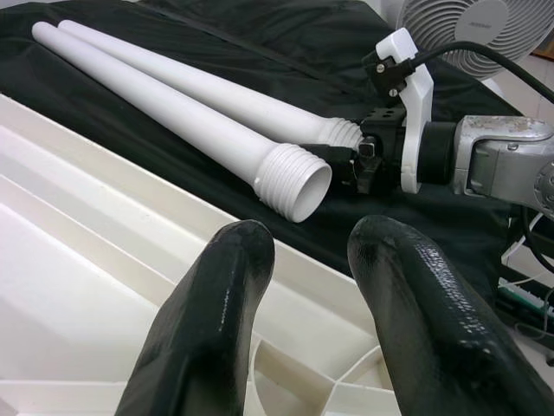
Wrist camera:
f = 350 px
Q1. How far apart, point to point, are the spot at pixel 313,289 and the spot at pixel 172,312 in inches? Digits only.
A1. 7.4

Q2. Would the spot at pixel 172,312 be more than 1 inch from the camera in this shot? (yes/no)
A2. yes

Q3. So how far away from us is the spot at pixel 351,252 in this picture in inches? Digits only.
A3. 4.1

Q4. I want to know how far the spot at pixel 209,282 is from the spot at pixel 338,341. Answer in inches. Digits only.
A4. 7.2

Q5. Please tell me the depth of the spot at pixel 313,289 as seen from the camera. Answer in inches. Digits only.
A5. 9.5

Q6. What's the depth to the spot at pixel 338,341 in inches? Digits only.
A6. 8.9

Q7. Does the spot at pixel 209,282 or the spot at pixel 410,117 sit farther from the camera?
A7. spot at pixel 410,117

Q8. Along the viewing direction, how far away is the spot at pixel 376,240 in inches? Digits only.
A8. 3.3

